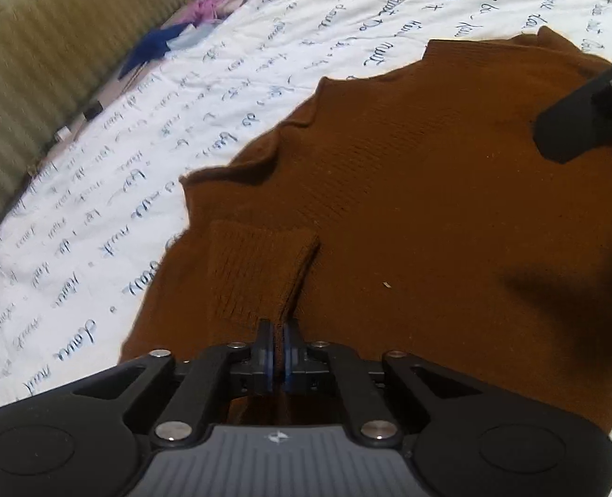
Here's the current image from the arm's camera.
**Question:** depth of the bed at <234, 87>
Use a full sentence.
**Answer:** Looking through the camera, the bed at <234, 87> is about 37.4 cm away.

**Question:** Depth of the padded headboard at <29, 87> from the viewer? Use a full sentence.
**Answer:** The z-distance from the camera to the padded headboard at <29, 87> is 79.8 cm.

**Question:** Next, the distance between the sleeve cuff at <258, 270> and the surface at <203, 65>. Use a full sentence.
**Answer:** The segment joining the sleeve cuff at <258, 270> and the surface at <203, 65> has a length of 39.5 cm.

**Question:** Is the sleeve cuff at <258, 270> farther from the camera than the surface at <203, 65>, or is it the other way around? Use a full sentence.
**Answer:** Given the sleeve cuff at <258, 270> and the surface at <203, 65>, the farther one from the lens is the surface at <203, 65>.

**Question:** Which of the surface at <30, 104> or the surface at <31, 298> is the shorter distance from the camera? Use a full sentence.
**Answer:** The nearer to the camera, of the surface at <30, 104> and the surface at <31, 298>, is the surface at <31, 298>.

